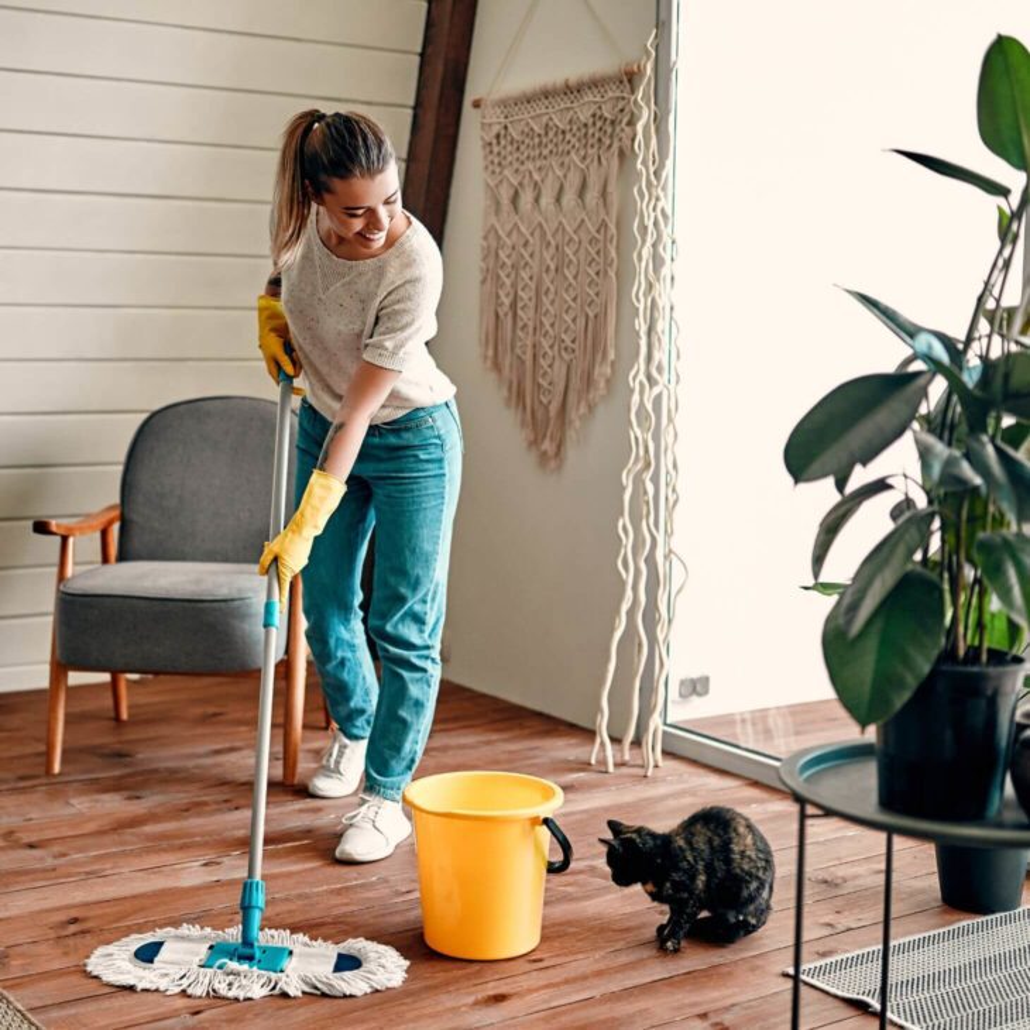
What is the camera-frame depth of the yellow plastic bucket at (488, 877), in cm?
216.2
